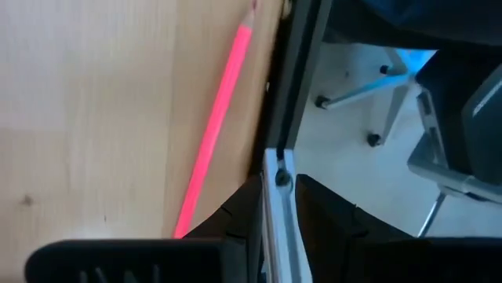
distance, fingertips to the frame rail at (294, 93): 6.3 centimetres.
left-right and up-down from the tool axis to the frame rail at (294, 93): Right: 1.4 centimetres and up: 3.2 centimetres.
